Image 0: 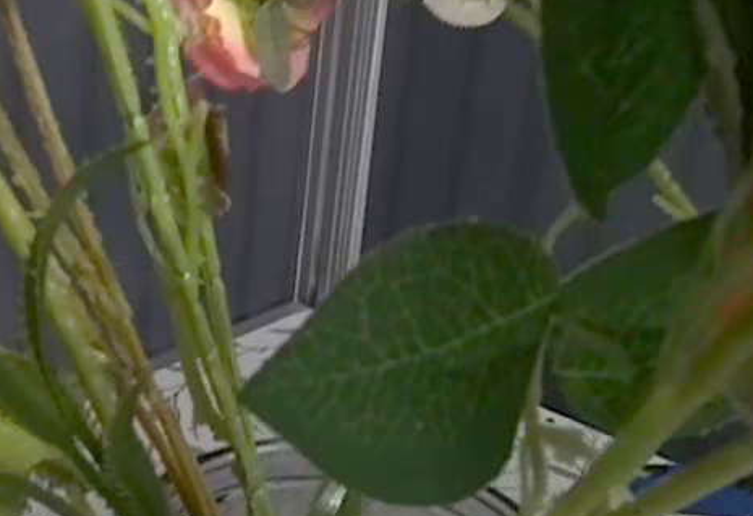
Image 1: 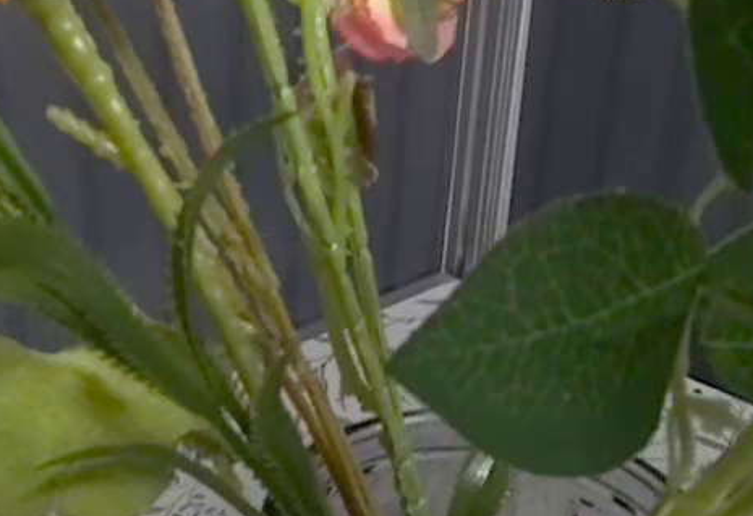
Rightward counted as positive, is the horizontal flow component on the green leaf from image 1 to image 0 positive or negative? Negative.
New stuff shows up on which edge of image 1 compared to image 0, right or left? Left.
